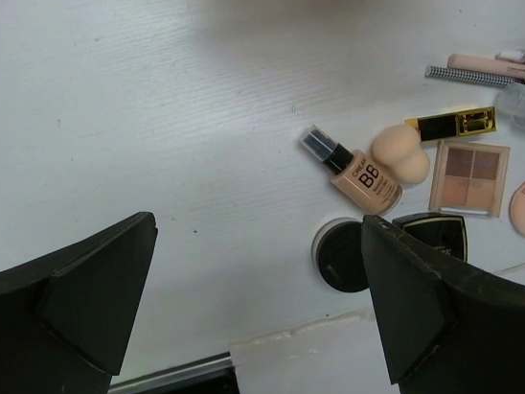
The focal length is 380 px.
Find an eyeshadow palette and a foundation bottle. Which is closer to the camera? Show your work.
Eyeshadow palette: at (469, 169), depth ≈ 34.9 cm
Foundation bottle: at (360, 176), depth ≈ 30.8 cm
Comparison: 30.8 < 34.9
Answer: foundation bottle
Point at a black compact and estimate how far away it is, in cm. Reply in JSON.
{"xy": [442, 231], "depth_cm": 34.0}
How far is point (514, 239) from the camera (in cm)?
36.8
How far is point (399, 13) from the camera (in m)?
0.333
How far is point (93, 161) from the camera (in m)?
0.316
